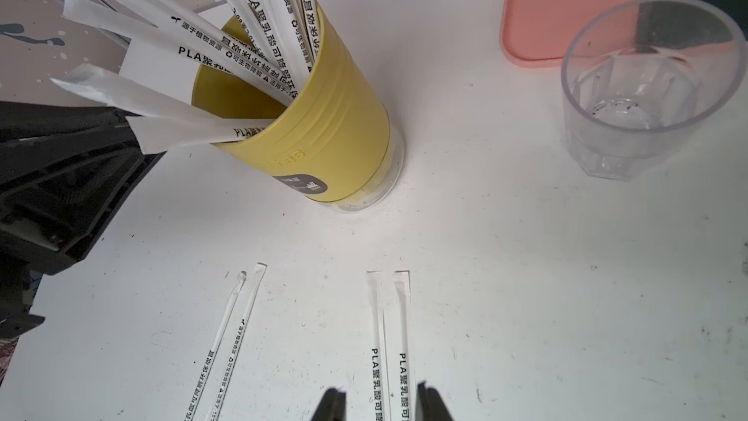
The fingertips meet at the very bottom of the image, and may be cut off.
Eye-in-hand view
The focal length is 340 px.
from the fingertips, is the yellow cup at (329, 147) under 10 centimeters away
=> no
